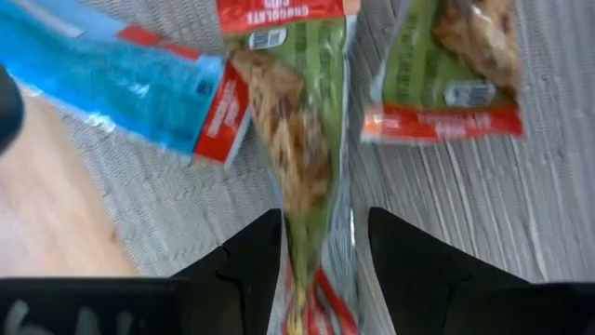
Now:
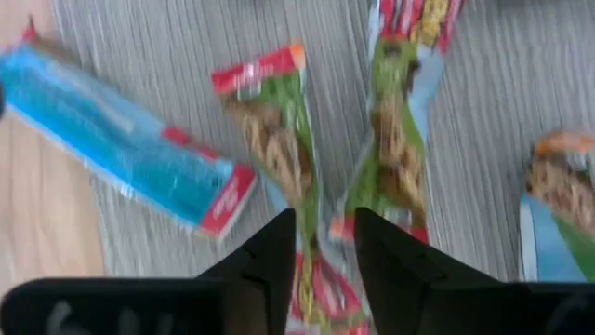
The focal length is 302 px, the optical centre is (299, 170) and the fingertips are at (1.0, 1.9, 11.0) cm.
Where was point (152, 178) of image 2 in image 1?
[117, 95]
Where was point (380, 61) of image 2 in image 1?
out of view
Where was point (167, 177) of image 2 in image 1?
[136, 91]
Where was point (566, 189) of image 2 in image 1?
out of view
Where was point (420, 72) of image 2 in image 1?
out of view
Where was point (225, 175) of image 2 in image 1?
[213, 78]
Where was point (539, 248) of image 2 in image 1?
out of view
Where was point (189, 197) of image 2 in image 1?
[172, 117]
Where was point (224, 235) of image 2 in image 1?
[231, 159]
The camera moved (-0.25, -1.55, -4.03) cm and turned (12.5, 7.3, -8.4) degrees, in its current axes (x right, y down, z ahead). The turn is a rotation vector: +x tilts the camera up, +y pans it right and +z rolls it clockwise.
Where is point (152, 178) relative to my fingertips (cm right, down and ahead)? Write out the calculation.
Match in image 1: (117, 95)
Lens distortion: small
Corrected for the turn = (117, 95) rotated by (-12.5, -7.3, 8.4) degrees = (78, 129)
Shift in x = 78 - 152 = -74 px
Pixels from centre = 78 - 299 = -221 px
Depth = (focal length · move right - pixels from centre · move ahead) / shift = (302 · (-0.25) - (-221) · (-4.03)) / (-74) = (-75.5 - 890.63) / (-74) = -966.13 / (-74) = 13.1 cm
Right of the camera = (x - centre x) · depth / focal length = (152 - 299) · 13.1 / 302 = -6.4 cm
Down from the camera = (y - centre y) · depth / focal length = (178 - 170) · 13.1 / 302 = 0.3 cm
Offset = (right, down, depth) - fingertips = (-6.4, 0.3, 13.1) - (1.0, 1.9, 11.0) = (-7.4, -1.6, 2.1) cm
Between the fingers? no
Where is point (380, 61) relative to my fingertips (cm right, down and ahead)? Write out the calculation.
Match in image 1: out of view, so can't triangulate
Depth by eye ≈ 12.6 cm
Right of the camera = (x - centre x) · depth / focal length = (380 - 299) · 12.6 / 302 = 3.4 cm
Down from the camera = (y - centre y) · depth / focal length = (61 - 170) · 12.6 / 302 = -4.5 cm
Offset = (right, down, depth) - fingertips = (3.4, -4.5, 12.6) - (1.0, 1.9, 11.0) = (2.4, -6.4, 1.6) cm
Between the fingers? no
